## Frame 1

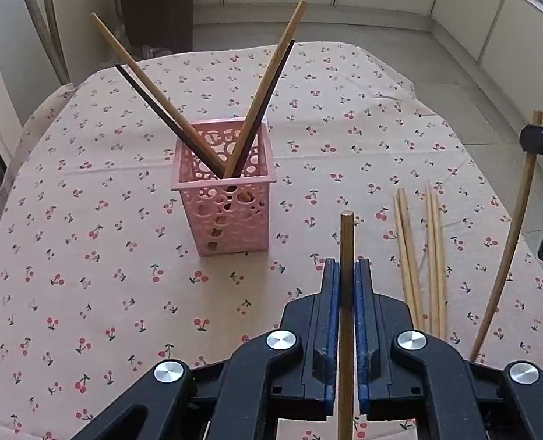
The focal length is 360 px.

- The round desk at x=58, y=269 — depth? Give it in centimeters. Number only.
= 32.0
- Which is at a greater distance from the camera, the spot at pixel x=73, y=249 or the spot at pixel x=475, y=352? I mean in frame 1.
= spot at pixel x=73, y=249
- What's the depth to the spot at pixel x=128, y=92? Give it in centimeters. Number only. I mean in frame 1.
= 48.4
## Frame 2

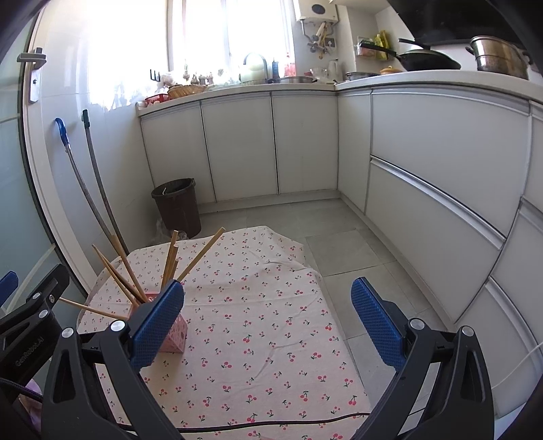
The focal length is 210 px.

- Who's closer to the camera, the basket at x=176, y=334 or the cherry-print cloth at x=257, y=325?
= basket
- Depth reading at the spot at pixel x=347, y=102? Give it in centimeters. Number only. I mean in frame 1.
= 46.4
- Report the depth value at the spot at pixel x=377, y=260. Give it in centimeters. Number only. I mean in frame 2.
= 84.7
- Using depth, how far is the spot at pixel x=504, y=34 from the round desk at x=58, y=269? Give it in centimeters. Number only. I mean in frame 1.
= 114.3
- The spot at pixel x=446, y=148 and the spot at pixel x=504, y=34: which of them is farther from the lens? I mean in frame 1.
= spot at pixel x=504, y=34
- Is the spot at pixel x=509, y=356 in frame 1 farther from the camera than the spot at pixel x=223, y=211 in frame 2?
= no
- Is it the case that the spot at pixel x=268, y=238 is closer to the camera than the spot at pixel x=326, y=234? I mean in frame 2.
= yes
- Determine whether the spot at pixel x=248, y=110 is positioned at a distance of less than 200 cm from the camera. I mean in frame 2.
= yes
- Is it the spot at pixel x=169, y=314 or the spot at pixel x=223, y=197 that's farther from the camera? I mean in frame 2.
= spot at pixel x=223, y=197
